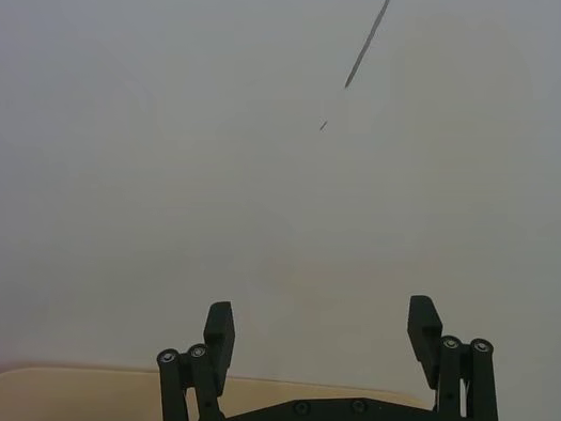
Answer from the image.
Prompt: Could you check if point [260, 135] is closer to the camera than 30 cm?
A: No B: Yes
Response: B

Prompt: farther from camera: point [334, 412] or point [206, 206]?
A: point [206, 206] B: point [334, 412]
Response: A

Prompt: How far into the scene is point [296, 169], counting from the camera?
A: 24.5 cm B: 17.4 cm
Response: A

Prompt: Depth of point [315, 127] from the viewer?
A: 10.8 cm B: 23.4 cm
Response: B

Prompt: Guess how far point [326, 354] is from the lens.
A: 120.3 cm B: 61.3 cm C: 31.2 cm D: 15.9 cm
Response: C

